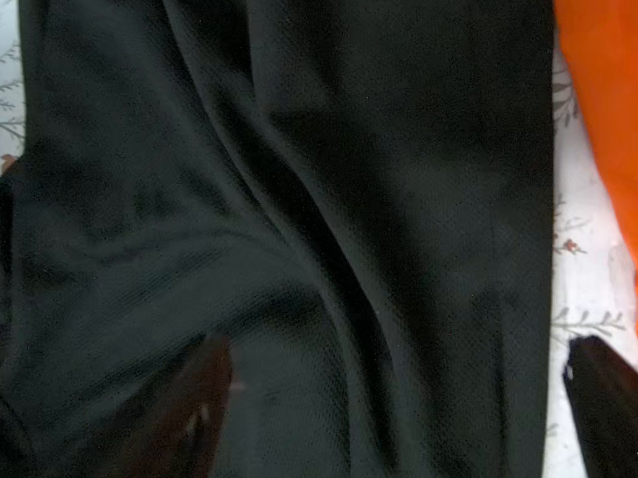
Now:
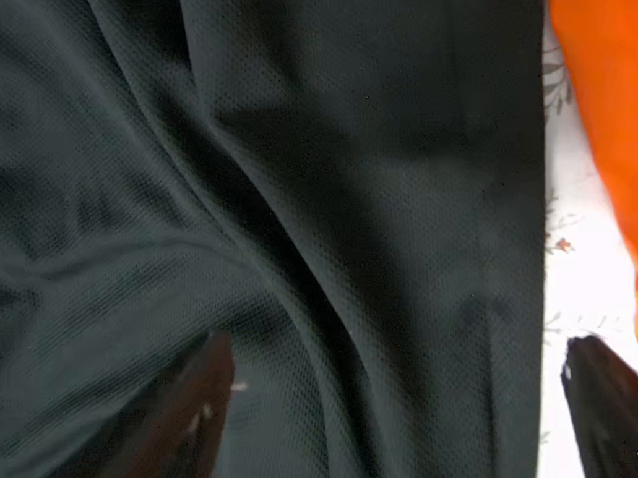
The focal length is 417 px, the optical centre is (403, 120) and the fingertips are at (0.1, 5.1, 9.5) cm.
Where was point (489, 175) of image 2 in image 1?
[504, 177]
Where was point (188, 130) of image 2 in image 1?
[244, 129]
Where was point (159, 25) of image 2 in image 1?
[226, 39]
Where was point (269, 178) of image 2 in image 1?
[313, 173]
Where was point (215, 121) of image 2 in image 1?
[268, 121]
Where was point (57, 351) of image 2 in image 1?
[104, 331]
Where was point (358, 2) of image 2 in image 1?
[395, 25]
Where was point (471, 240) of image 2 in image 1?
[486, 236]
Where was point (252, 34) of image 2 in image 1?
[305, 48]
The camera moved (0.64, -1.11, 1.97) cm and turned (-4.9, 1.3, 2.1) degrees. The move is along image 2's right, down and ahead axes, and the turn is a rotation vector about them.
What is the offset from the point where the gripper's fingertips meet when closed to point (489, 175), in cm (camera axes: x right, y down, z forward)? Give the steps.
Match in image 1: (504, 177)
Lens distortion: small
Corrected for the turn = (504, 177) rotated by (4.9, -1.3, -2.1) degrees = (495, 137)
Parallax in y = 137 - 175 = -38 px
Pixels from centre = 137 - 120 = 17 px
Depth = (focal length · move down - pixels from centre · move ahead) / parallax = (417 · (-1.11) - 17 · 1.97) / (-38) = (-462.87 - 33.49) / (-38) = -496.36 / (-38) = 13.1 cm
Right of the camera = (x - centre x) · depth / focal length = (489 - 403) · 13.1 / 417 = 2.7 cm
Down from the camera = (y - centre y) · depth / focal length = (175 - 120) · 13.1 / 417 = 1.7 cm
Offset = (right, down, depth) - fingertips = (2.7, 1.7, 13.1) - (0.1, 5.1, 9.5) = (2.6, -3.4, 3.6) cm
If I closed now, would that point be between the fingertips? no
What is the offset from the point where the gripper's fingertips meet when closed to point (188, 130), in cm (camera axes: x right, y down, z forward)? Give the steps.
Match in image 1: (244, 129)
Lens distortion: small
Corrected for the turn = (244, 129) rotated by (4.9, -1.3, -2.1) degrees = (233, 99)
Parallax in x = 233 - 188 = 45 px
Pixels from centre = 233 - 403 = -170 px
Depth = (focal length · move right - pixels from centre · move ahead) / parallax = (417 · 0.64 - (-170) · 1.97) / 45 = (266.88 - (-334.9)) / 45 = 601.78 / 45 = 13.4 cm
Right of the camera = (x - centre x) · depth / focal length = (188 - 403) · 13.4 / 417 = -6.9 cm
Down from the camera = (y - centre y) · depth / focal length = (130 - 120) · 13.4 / 417 = 0.3 cm
Offset = (right, down, depth) - fingertips = (-6.9, 0.3, 13.4) - (0.1, 5.1, 9.5) = (-7.0, -4.8, 3.9) cm
If I closed now, would that point be between the fingertips? no
